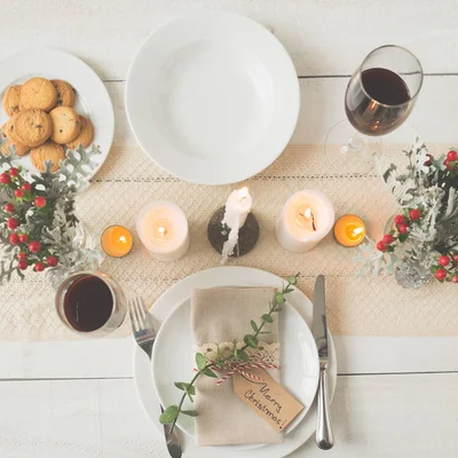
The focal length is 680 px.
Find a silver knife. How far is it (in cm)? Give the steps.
Location: (323, 362)
Opposite edges: (321, 275), (325, 449)
Size in the image = sqrt((325 - 321)^2 + (449 - 275)^2) = 174 px
Real size: about 22.2 cm
Depth = focal length * real size / size in the image = 680 * 22.2 / 174 = 86.8 cm
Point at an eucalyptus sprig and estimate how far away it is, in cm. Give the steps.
Location: (226, 358)
Opposite edges: (160, 423), (299, 273)
Size in the image = sqrt((299 - 160)^2 + (423 - 273)^2) = 205 px
Real size: about 24.9 cm
Depth = focal length * real size / size in the image = 680 * 24.9 / 205 = 82.6 cm
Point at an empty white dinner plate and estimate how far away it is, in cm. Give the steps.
Location: (213, 96)
Opposite edges: (144, 44), (279, 151)
Size in the image = sqrt((279 - 144)^2 + (151 - 44)^2) = 172 px
Real size: about 23.3 cm
Depth = focal length * real size / size in the image = 680 * 23.3 / 172 = 92.1 cm
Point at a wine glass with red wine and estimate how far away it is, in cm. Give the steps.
Location: (378, 99)
Opposite edges: (344, 152), (408, 50)
Size in the image = sqrt((408 - 344)^2 + (152 - 50)^2) = 120 px
Real size: about 14.7 cm
Depth = focal length * real size / size in the image = 680 * 14.7 / 120 = 83.3 cm
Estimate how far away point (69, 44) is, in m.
0.94
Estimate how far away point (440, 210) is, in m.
0.78
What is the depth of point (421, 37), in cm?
95.5
